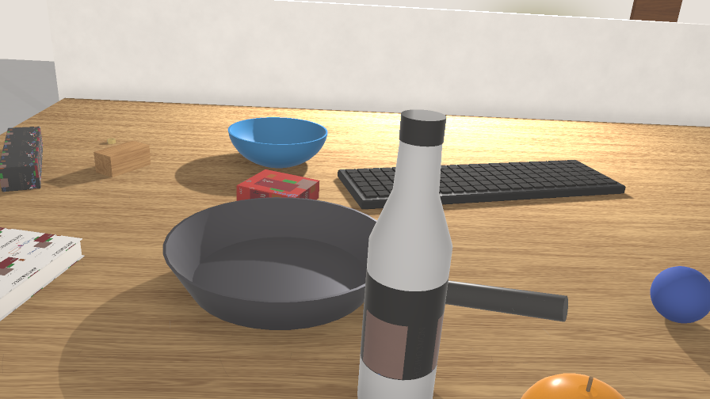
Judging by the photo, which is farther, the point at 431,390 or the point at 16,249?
the point at 16,249

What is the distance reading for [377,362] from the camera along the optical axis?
44.3 centimetres

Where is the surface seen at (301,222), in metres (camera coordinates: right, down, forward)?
(-0.065, 0.028, 0.734)

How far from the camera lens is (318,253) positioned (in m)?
0.696

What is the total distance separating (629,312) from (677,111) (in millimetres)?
952

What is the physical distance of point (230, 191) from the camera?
0.868m

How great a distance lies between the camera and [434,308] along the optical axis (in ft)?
1.398

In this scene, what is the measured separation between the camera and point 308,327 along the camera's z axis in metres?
0.564

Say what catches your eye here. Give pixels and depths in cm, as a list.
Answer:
- bowl (277, 135): 105.4 cm
- ball (681, 294): 58.3 cm
- box (21, 159): 84.0 cm

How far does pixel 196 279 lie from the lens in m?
0.626

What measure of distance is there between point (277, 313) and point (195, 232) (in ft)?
0.604

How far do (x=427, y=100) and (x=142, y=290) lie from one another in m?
0.892

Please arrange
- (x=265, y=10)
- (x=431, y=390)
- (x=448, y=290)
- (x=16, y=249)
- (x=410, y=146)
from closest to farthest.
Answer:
1. (x=410, y=146)
2. (x=431, y=390)
3. (x=448, y=290)
4. (x=16, y=249)
5. (x=265, y=10)

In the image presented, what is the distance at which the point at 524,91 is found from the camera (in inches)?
53.42

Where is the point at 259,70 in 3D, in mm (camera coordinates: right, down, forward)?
(-207, -281, 1308)

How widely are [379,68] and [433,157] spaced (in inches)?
37.82

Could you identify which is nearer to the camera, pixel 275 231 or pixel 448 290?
pixel 448 290

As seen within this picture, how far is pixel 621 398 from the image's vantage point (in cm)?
39.0
